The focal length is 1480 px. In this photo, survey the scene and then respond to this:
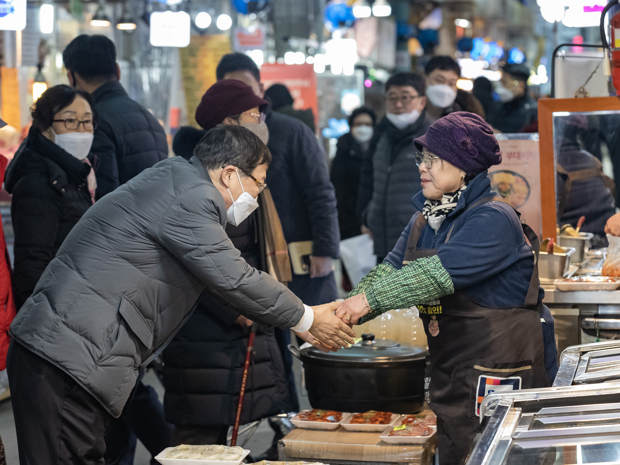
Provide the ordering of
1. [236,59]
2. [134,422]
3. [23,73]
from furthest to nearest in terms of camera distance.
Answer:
[23,73]
[236,59]
[134,422]

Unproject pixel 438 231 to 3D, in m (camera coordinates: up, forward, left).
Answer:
(0.00, 5.88, -0.51)

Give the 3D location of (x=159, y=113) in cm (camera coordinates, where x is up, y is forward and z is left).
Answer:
(171, 2142, 218)

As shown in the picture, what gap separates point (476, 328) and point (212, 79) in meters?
11.3

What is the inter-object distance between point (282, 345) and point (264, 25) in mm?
23971

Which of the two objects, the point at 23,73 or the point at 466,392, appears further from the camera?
the point at 23,73

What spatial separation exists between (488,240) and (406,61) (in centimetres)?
3465

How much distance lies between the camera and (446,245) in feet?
18.2

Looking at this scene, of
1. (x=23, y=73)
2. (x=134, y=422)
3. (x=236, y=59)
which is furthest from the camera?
(x=23, y=73)

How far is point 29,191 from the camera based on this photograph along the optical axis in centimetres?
744

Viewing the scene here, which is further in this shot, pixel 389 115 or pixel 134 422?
pixel 389 115

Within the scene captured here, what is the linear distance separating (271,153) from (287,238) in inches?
21.6

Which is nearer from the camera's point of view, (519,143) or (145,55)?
(519,143)

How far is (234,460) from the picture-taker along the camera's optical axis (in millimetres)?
4844

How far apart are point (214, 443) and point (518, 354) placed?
2494 mm

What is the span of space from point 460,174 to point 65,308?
1.63 metres

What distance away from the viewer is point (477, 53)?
45.0 metres

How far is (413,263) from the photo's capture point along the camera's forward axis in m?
5.62

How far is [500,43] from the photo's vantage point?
5269 cm

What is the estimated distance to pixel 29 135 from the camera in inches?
311

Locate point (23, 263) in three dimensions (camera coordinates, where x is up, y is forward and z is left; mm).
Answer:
(-153, 7401, 1433)

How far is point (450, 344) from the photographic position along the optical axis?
5680 millimetres

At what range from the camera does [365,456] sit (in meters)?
5.98
